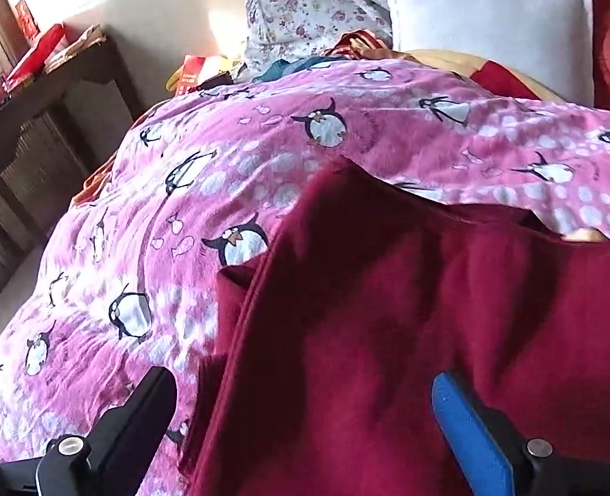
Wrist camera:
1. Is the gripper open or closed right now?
It's open.
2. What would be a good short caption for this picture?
Maroon garment on a penguin-print bed
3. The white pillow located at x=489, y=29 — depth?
approx. 46.9cm
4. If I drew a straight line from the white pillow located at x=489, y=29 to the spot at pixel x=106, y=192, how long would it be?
approx. 66.1cm
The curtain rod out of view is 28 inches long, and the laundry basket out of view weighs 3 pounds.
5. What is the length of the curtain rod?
The curtain rod is 28 inches long.
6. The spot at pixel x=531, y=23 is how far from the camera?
approx. 43.2cm
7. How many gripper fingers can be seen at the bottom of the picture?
Two gripper fingers can be seen.
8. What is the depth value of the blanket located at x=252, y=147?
approx. 29.1cm
